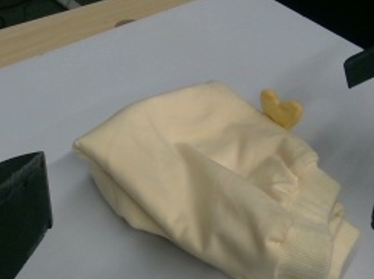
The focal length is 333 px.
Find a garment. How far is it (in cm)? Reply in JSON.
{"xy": [217, 188], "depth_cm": 22.6}
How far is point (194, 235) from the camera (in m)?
0.212
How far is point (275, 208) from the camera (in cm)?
20.4
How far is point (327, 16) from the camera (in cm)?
87.0
